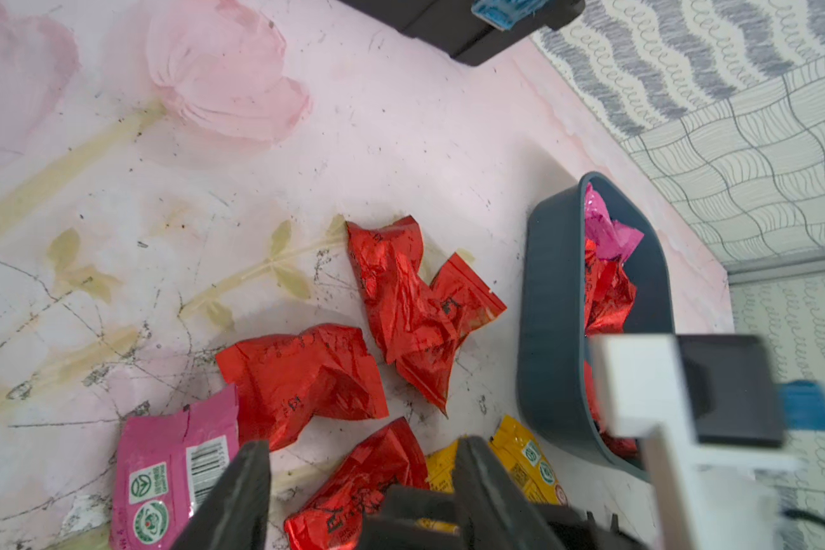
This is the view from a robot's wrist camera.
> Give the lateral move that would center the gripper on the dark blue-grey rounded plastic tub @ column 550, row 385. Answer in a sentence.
The left-right offset of the dark blue-grey rounded plastic tub with respect to the end effector is 14.6 cm right.
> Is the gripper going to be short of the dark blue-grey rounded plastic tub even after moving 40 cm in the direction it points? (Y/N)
N
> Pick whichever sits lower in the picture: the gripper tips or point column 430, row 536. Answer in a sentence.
In the picture, point column 430, row 536 appears lower than the gripper tips.
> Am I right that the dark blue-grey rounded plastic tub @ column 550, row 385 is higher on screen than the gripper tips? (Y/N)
Y.
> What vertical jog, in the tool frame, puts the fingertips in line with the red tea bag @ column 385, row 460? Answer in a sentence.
The up/down offset of the red tea bag @ column 385, row 460 from the tool axis, in the gripper frame, is 14.3 cm down.
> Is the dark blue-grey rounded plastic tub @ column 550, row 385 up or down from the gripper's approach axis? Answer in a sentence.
To aim directly at the dark blue-grey rounded plastic tub @ column 550, row 385, the end effector must shift, in its own frame, down.
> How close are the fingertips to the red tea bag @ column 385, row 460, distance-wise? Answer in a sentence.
The distance from the fingertips to the red tea bag @ column 385, row 460 is 17.7 cm.
